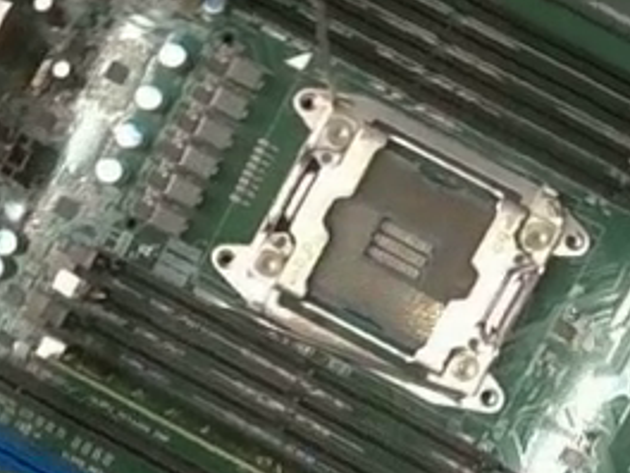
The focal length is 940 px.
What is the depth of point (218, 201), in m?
0.302
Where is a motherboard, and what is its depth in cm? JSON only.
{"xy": [292, 244], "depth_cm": 29.9}
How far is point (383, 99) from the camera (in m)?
0.298
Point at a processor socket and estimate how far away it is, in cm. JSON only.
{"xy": [397, 252], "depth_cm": 29.8}
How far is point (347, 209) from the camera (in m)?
0.297
